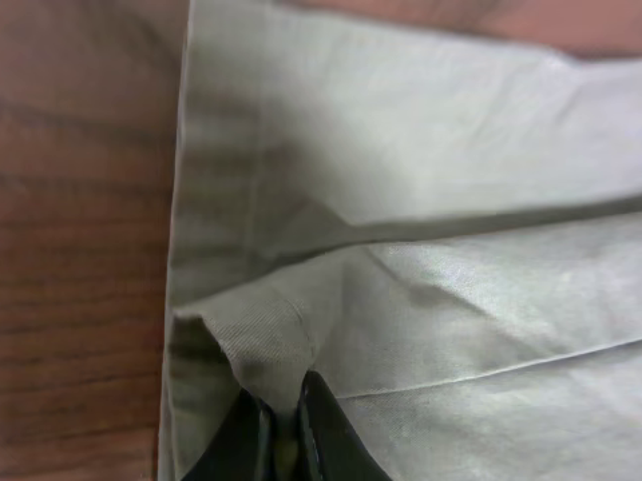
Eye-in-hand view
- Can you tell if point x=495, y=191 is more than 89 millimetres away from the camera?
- Yes
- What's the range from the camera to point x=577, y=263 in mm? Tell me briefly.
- The depth is 149 millimetres.
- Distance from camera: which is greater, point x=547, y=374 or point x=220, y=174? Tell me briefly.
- Point x=547, y=374 is the more distant one.
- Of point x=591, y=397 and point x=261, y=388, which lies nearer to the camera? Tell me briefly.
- Point x=261, y=388 is closer to the camera.
